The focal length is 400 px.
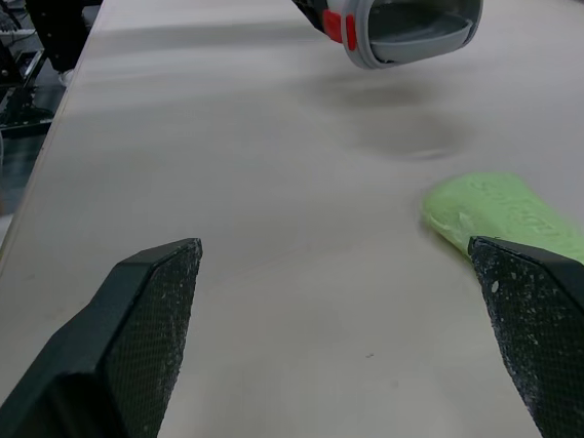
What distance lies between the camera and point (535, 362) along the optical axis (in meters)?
0.07

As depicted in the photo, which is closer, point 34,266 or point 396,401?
point 396,401

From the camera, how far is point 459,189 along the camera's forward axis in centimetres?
17.9

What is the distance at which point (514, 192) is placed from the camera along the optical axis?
174 mm

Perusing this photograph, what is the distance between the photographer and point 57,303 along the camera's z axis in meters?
0.16

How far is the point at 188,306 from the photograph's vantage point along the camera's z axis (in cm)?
9.6

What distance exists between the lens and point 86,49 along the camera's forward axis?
0.37 m

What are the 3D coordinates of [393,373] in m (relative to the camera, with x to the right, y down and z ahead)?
(0.034, 0.051, 0.131)

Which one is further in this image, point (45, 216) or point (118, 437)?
point (45, 216)

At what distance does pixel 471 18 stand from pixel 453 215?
0.399ft

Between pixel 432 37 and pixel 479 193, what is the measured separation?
0.09 m

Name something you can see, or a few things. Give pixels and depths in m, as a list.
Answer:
- soap [512,227]: 0.159 m

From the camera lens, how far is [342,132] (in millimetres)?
251

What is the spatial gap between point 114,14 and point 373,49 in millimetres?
366

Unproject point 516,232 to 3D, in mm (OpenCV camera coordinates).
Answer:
(90, 5, 157)

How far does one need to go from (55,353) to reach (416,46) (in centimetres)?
20.9

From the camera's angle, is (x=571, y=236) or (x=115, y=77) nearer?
(x=571, y=236)

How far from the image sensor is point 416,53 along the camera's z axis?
0.682 feet
